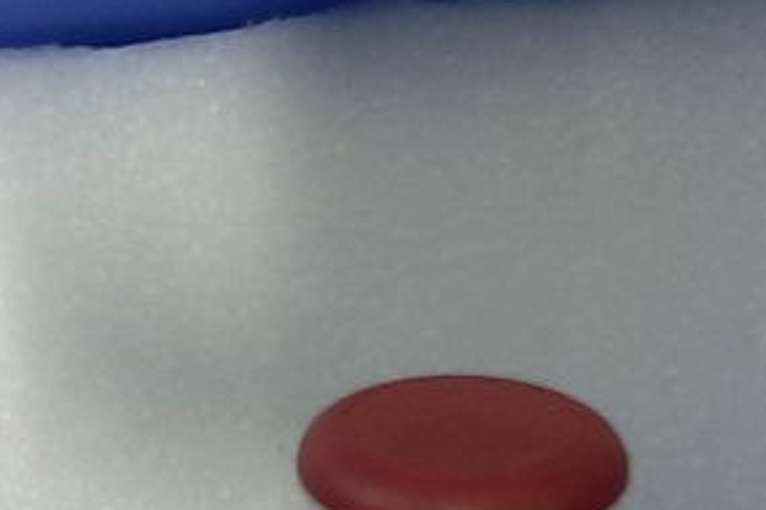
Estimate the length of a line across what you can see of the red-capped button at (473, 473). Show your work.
Physical size ≈ 3.6 cm
Edge pixels: (299, 473), (627, 473)
Apparent size = 627 - 299 = 328 px
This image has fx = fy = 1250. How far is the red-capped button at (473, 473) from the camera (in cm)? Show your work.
Depth = focal length * physical size / apparent size = 1250 * 3.6 / 328 = 13.7 cm
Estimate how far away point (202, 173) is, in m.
0.186
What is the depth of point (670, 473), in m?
0.187
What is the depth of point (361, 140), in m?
0.185
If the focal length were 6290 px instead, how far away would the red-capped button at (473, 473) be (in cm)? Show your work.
Depth = focal length * physical size / apparent size = 6290 * 3.6 / 328 = 69.0 cm
